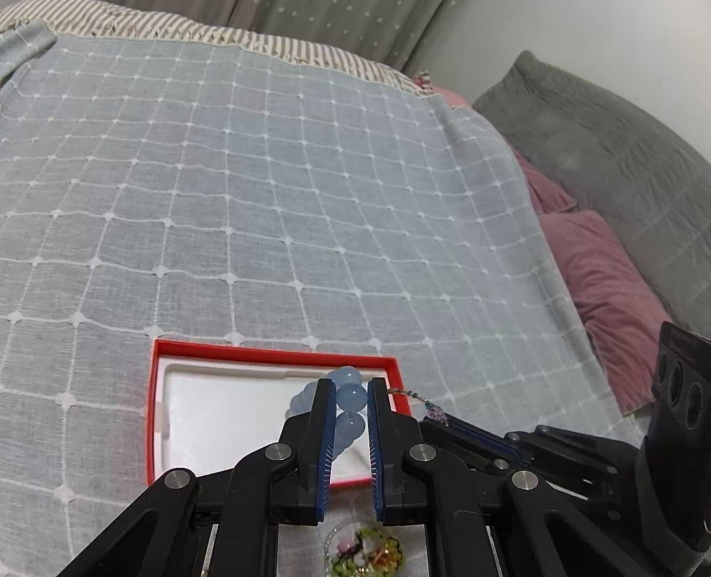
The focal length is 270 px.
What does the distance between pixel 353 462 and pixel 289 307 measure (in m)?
0.167

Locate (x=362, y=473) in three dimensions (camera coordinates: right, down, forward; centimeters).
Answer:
(0.5, 12.1, 20.1)

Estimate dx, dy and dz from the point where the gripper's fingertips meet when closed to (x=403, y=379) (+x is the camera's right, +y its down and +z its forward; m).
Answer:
(0.049, 0.049, 0.194)

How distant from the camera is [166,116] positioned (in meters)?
0.446

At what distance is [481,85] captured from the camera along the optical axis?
1.446 m

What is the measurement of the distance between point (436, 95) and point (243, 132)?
1.864 ft

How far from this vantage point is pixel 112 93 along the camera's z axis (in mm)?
404

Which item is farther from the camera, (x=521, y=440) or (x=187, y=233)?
(x=187, y=233)

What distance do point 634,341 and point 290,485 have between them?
0.717 metres

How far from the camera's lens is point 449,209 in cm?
64.5

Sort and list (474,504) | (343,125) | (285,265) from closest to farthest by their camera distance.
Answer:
1. (474,504)
2. (285,265)
3. (343,125)

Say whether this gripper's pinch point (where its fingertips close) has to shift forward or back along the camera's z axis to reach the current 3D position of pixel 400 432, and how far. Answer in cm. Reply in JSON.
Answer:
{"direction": "back", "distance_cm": 4.2}

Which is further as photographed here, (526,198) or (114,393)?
(526,198)

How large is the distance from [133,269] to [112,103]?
0.444m

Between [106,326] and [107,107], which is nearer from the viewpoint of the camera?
[106,326]

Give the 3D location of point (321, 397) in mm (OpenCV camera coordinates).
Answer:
(-12, 34, 108)

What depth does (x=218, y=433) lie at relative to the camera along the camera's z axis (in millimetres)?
179

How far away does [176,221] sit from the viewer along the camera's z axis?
1.053ft

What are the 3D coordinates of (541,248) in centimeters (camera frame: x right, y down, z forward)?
(37.9, -10.0, 58.4)

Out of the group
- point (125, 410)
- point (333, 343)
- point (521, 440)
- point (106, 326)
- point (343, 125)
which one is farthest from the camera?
point (343, 125)

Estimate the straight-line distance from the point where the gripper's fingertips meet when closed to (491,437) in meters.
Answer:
0.079

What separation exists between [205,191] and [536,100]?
1.395 m

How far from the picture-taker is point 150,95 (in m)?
0.447

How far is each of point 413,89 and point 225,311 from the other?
2.706 feet

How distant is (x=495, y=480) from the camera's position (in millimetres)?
70

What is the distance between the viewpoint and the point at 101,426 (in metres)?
0.166

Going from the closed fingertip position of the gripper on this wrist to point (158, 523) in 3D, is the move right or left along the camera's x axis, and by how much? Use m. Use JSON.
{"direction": "left", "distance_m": 0.043}
